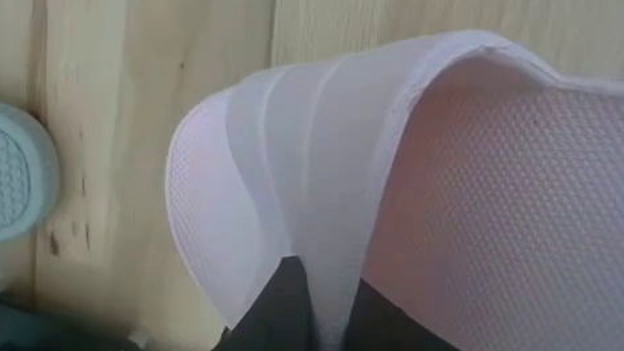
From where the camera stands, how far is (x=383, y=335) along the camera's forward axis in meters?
0.067

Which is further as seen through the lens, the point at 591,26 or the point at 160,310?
the point at 160,310

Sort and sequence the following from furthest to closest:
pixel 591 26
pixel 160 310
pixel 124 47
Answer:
pixel 160 310 → pixel 124 47 → pixel 591 26

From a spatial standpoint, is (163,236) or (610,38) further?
(163,236)

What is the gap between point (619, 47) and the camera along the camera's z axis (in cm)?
20.2

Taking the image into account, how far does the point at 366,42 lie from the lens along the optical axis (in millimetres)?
212

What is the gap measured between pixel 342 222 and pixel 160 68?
17.4 centimetres

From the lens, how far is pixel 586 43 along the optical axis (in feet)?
0.663

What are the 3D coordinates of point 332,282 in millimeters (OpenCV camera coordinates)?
(4, 21, 87)

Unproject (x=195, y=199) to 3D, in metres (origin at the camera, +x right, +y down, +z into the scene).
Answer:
(-0.046, 0.010, 0.167)

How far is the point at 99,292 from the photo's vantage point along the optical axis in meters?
0.260

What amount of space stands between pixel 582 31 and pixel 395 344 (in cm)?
19.2

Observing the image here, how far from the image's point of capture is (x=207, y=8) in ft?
0.712

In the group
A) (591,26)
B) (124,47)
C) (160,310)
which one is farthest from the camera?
(160,310)

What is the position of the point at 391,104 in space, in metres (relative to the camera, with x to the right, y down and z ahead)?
(0.015, -0.013, 0.085)

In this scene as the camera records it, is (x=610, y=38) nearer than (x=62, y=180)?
Yes

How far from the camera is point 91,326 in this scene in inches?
10.49

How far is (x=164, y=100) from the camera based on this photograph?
22.9cm

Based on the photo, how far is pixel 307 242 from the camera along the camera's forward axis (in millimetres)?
100

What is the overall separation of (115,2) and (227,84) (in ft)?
0.235

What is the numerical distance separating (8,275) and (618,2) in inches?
14.20
